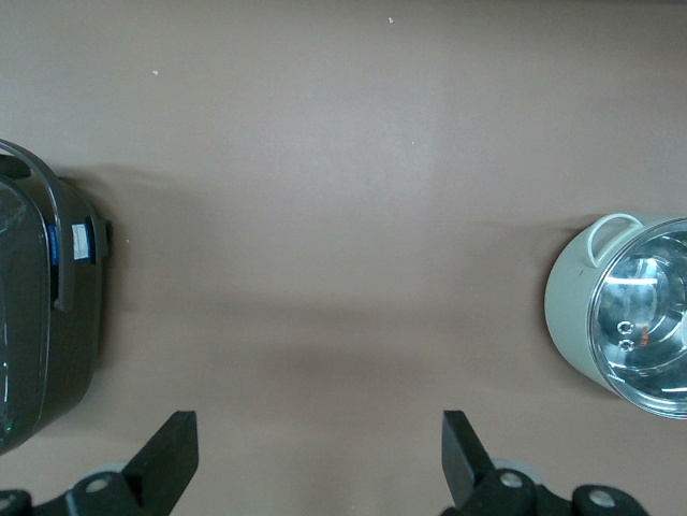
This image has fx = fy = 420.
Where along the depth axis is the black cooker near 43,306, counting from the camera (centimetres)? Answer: around 48.2 centimetres
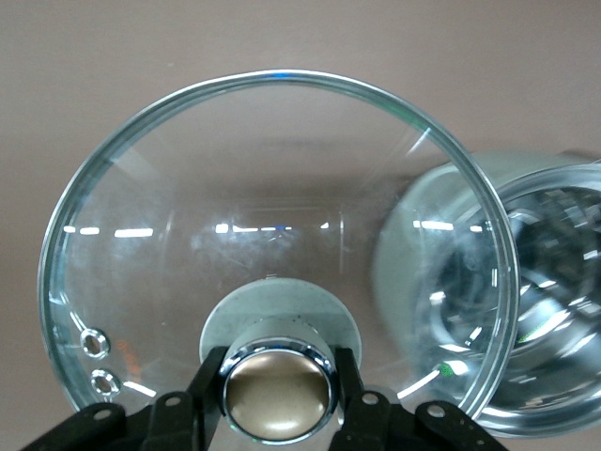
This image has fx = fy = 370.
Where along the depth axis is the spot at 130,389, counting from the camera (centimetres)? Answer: around 19.7 centimetres
